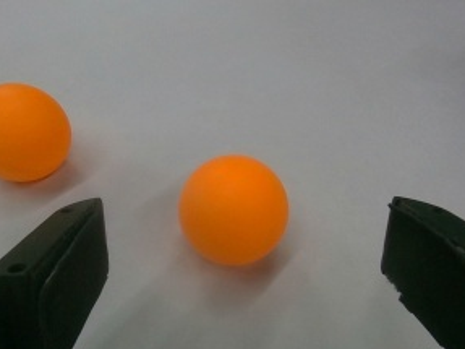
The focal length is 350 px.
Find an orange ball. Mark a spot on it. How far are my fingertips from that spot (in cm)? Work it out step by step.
Where the fingertips would meet: at (239, 218), depth ~ 11.4 cm
Orange ball: at (15, 125), depth ~ 13.2 cm
Forward = object depth - fingertip depth = 13.2 - 11.4 = 1.8 cm
Right of the fingertips ~ -8.3 cm
Down from the fingertips ~ -3.4 cm
Distance = sqrt(forward**2 + right**2 + down**2) = sqrt(1.8**2 + (-8.3)**2 + (-3.4)**2) = 9.1 cm
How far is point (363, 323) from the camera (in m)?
0.13
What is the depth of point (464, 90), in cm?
24.9
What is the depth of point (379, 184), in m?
0.18
